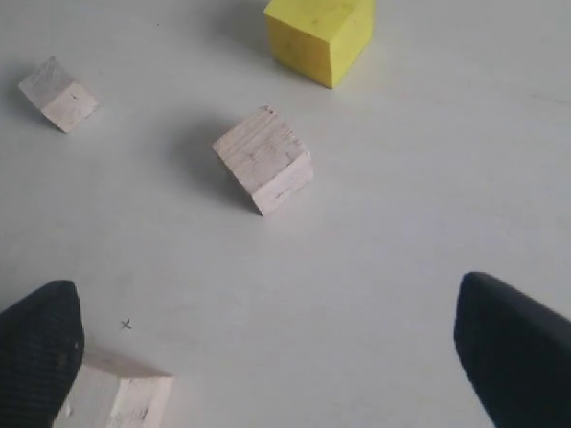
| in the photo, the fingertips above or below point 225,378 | Above. |
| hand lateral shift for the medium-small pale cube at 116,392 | Left: 0.08 m. |
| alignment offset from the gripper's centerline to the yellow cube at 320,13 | Right: 0.04 m and up: 0.07 m. |
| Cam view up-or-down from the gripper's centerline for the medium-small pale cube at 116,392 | Down. |
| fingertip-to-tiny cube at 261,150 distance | 0.21 m. |
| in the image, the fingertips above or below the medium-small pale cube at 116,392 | Above. |
